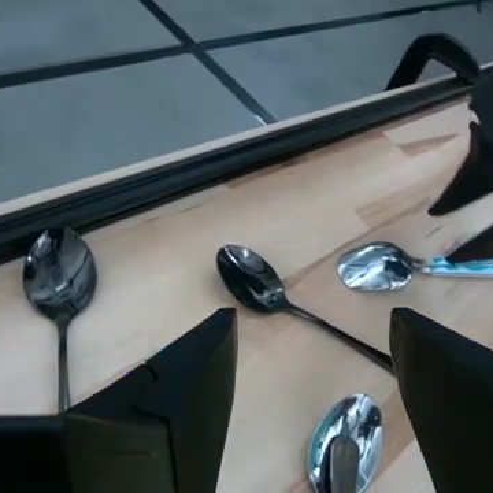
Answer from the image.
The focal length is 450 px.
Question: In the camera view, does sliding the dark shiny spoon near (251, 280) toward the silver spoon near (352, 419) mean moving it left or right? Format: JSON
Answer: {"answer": "right"}

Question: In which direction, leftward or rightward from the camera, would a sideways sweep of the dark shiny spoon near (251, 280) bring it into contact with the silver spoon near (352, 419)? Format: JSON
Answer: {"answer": "rightward"}

